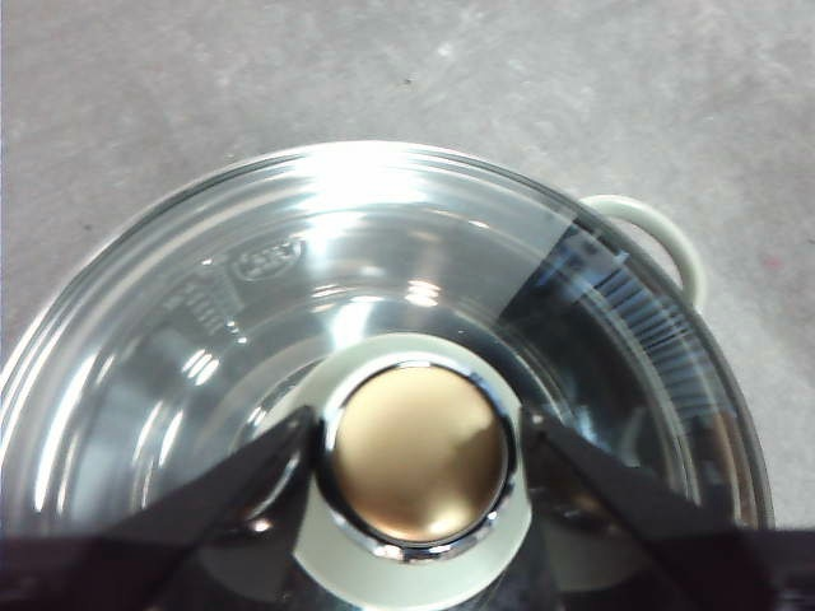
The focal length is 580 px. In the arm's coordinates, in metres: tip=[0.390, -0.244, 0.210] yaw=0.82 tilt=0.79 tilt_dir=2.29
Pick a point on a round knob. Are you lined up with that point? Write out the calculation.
Round knob: at (420, 444)
Spot straight below the gripper: (416, 422)
Gap right in the picture: about 0.000 m
Gap up in the picture: about -0.007 m
Picture right, in the arm's axes = (cos(yaw), sin(yaw)) = (cos(0.82), sin(0.82)) = (0.682, 0.731)
Picture up, in the arm's axes = (-sin(yaw), cos(yaw)) = (-0.731, 0.682)
Move = gap right * picture right + gap up * picture up = 0.000 * (0.682, 0.731) + (-0.007) * (-0.731, 0.682) = (0.005, -0.005) m
Target = tip + move = (0.390, -0.244) + (0.005, -0.005) = (0.395, -0.249) m
Length of the move = sqrt(0.005^2 + (-0.005)^2) = 0.007 m
Lined up (within 0.02 m)? 0.007 < 0.02, so yes
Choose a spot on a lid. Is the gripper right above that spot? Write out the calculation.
Lid: at (298, 255)
Spot straight below the gripper: (416, 422)
Gap right in the picture: about -0.036 m
Gap up in the picture: about 0.071 m
Picture right, in the arm's axes = (cos(yaw), sin(yaw)) = (cos(0.82), sin(0.82)) = (0.682, 0.731)
Picture up, in the arm's axes = (-sin(yaw), cos(yaw)) = (-0.731, 0.682)
Move = gap right * picture right + gap up * picture up = -0.036 * (0.682, 0.731) + 0.071 * (-0.731, 0.682) = (-0.076, 0.022) m
Target = tip + move = (0.390, -0.244) + (-0.076, 0.022) = (0.314, -0.222) m
Length of the move = sqrt((-0.076)^2 + 0.022^2) = 0.079 m
Lined up (within 0.02 m)? 0.079 >= 0.02, so no
